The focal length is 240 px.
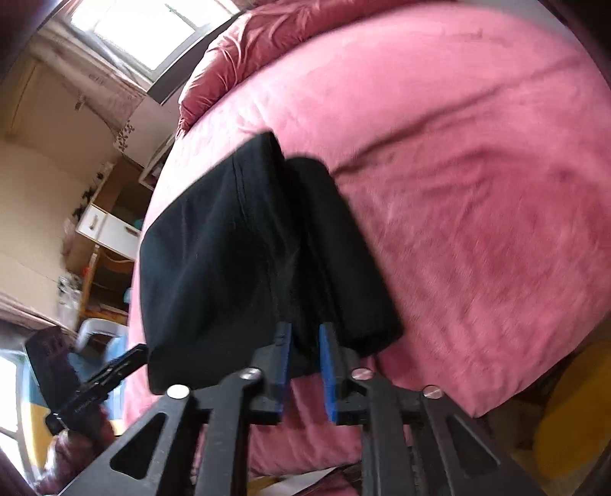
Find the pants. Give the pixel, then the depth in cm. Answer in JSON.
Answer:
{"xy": [214, 248], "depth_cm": 18.1}

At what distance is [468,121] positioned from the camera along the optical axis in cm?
17.3

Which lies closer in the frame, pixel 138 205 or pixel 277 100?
pixel 277 100

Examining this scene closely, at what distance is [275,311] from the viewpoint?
0.161 metres

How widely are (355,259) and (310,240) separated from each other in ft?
0.121

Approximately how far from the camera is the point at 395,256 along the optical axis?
6.97 inches

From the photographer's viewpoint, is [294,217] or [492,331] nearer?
[492,331]

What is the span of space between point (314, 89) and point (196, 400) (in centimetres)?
49.4

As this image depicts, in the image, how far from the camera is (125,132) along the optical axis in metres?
1.273

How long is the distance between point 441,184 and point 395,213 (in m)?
0.053

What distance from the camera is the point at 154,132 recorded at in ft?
4.617

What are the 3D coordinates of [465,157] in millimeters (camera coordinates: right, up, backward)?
(153, 103, -166)

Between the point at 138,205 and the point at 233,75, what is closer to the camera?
the point at 233,75

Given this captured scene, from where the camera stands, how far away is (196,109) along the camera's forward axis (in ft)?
2.772

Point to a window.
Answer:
[133,23]

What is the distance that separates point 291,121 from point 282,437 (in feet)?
1.410

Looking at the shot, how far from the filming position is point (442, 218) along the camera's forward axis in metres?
0.164

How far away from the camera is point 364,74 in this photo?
30.5cm

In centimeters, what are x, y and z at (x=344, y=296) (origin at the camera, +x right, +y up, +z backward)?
(2.6, -2.0, -14.8)
